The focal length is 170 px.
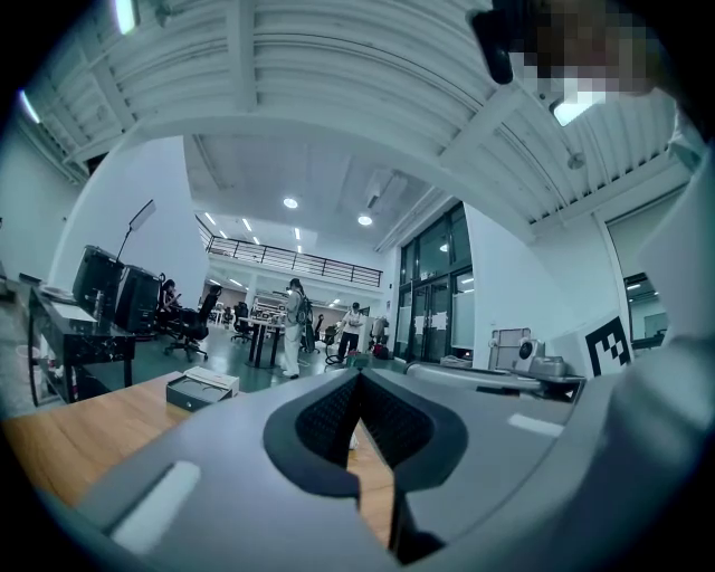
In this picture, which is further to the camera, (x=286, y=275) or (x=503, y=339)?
(x=286, y=275)

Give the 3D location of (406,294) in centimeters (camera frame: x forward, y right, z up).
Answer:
(559.7, 166.8, -29.7)

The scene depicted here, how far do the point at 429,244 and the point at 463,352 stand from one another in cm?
329.5

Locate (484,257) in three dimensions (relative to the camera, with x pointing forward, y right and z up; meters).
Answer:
(2.690, 2.375, 0.528)

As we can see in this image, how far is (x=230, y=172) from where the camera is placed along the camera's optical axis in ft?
13.074

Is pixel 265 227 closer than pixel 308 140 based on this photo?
No

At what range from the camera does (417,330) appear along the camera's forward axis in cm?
467.0

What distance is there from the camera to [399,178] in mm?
4084

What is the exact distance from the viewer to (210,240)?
5.158 m

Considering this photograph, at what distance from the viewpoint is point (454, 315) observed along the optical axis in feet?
11.699

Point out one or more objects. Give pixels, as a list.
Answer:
- black box (202, 390)

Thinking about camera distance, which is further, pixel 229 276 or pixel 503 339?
pixel 229 276

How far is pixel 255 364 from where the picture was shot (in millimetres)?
2314

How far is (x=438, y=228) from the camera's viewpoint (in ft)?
15.234

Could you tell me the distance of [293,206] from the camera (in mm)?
5490

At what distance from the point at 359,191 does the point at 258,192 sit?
3.440 m

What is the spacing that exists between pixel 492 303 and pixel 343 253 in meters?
5.402

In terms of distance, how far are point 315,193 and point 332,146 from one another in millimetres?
4386
